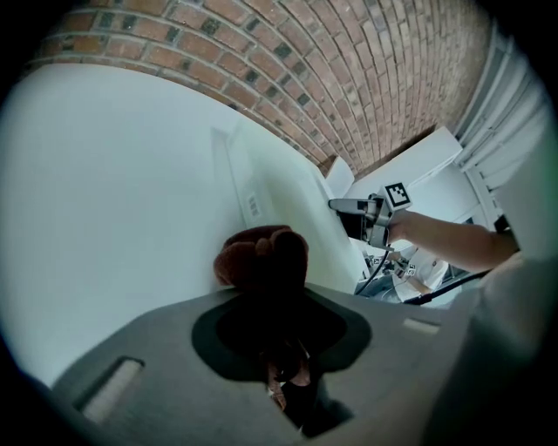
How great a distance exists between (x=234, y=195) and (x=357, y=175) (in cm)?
126.0

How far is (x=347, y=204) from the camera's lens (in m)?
0.285

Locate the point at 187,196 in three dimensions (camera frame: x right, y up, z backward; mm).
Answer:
(-104, 28, -133)

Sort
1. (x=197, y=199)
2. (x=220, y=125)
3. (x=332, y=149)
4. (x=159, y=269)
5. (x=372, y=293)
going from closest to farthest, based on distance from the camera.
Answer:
(x=159, y=269)
(x=197, y=199)
(x=220, y=125)
(x=332, y=149)
(x=372, y=293)

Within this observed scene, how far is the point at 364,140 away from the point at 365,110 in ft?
0.807

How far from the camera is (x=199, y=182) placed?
0.152m

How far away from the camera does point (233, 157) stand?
20.5 centimetres

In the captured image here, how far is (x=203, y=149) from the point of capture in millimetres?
180

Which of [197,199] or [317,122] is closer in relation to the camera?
[197,199]

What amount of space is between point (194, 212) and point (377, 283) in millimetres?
1450

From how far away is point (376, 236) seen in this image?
26.2 cm

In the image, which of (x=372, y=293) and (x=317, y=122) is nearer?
(x=317, y=122)

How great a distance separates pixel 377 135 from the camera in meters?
0.642

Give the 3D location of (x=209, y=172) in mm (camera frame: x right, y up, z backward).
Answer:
(-99, 70, -171)

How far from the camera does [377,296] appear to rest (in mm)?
902

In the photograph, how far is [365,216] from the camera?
274mm

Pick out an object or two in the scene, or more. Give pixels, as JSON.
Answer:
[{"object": "cloth", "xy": [262, 257]}]

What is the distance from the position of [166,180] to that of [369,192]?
1285 mm
